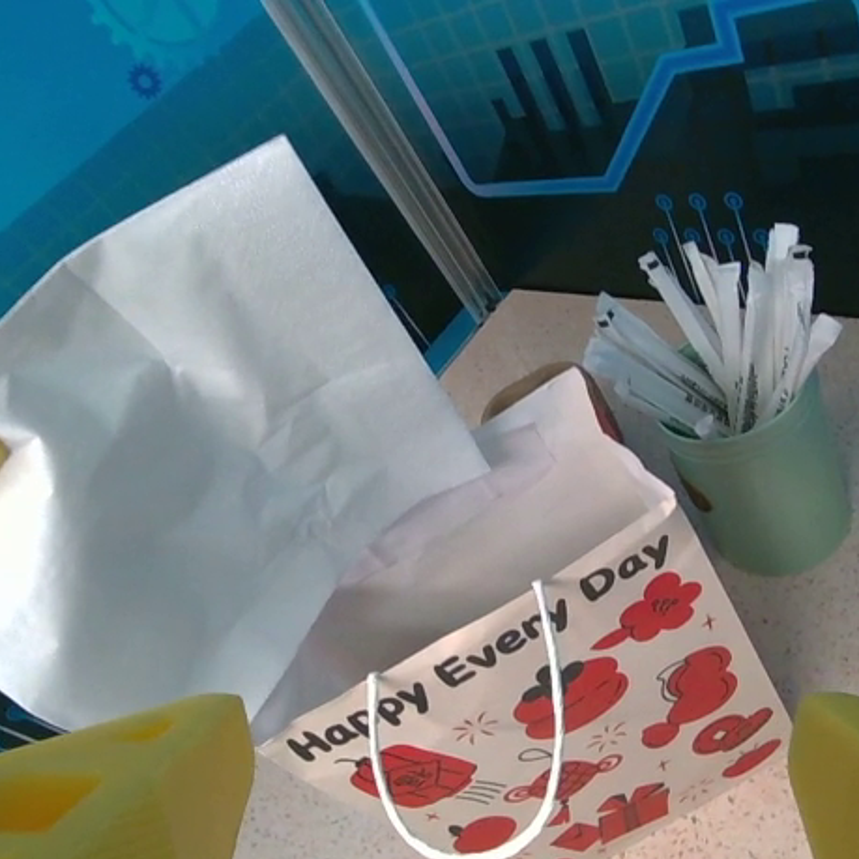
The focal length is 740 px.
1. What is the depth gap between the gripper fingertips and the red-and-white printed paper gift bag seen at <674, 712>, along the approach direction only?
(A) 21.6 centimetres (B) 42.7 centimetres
(A)
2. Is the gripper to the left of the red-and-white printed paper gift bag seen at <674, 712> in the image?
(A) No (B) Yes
(B)
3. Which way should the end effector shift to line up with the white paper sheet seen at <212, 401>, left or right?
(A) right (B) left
(B)
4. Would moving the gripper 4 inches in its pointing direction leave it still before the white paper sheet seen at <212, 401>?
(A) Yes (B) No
(A)
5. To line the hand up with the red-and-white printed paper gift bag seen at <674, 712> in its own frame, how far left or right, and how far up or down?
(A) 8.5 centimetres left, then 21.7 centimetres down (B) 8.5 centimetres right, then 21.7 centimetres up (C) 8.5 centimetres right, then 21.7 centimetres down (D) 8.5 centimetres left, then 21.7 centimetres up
(C)
